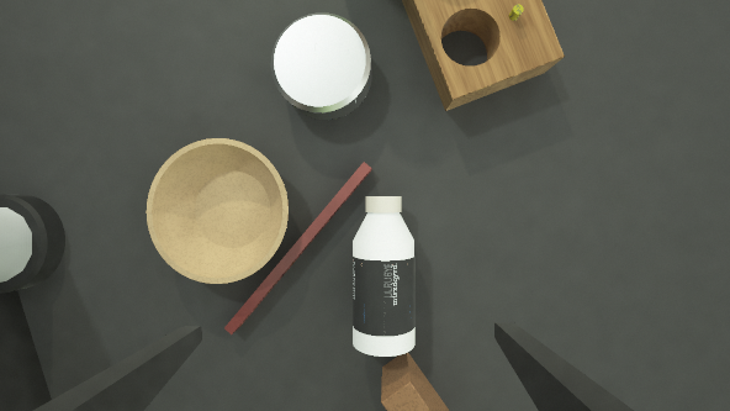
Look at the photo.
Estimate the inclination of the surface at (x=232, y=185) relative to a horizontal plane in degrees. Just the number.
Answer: 0
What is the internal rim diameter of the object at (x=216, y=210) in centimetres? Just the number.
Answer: 11
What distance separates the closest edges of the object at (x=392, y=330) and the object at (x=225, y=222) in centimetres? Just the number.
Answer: 6
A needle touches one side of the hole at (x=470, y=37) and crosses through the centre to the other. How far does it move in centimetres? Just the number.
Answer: 5
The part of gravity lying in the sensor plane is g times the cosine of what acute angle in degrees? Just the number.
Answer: 86
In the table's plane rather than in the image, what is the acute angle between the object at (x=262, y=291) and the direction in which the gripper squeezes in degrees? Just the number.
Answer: 49
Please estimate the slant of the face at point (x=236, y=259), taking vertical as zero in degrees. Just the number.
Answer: 42
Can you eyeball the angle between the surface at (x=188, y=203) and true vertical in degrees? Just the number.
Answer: 47
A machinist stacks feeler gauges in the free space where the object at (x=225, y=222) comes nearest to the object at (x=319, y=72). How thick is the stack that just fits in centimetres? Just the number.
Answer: 5
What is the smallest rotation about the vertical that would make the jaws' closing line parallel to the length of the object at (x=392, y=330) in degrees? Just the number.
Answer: 89
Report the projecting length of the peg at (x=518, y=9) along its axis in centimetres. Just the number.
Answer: 1
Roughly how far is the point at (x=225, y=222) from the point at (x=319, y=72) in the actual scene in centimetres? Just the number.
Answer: 16
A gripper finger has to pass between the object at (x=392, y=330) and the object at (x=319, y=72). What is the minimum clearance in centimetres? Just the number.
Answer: 8
